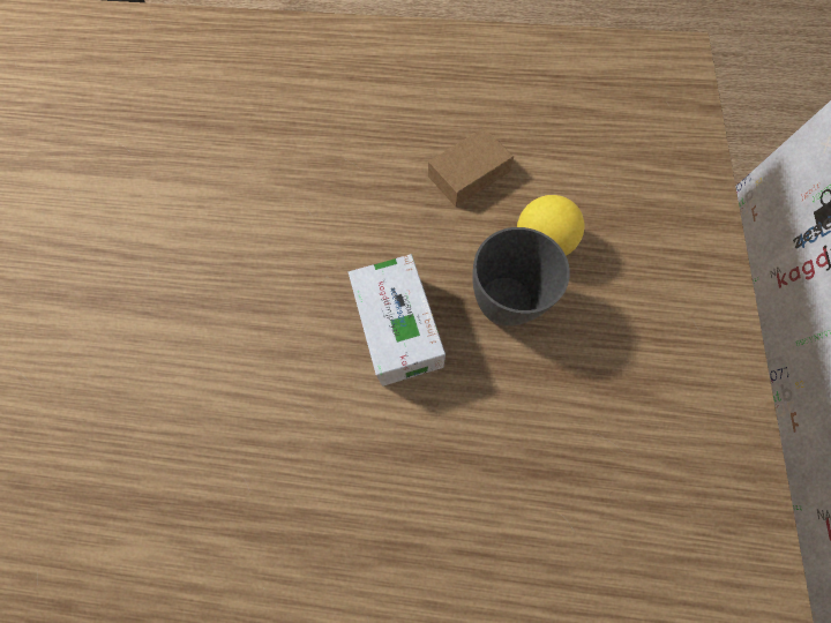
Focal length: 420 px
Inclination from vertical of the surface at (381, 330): 90 deg
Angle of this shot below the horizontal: 70 deg
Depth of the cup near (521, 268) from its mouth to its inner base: 76mm
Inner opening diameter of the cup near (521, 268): 79mm
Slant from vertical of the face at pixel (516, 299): 90 deg
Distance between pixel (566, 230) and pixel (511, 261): 59mm
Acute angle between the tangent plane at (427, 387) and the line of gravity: 90 deg
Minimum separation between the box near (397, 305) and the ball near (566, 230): 115mm
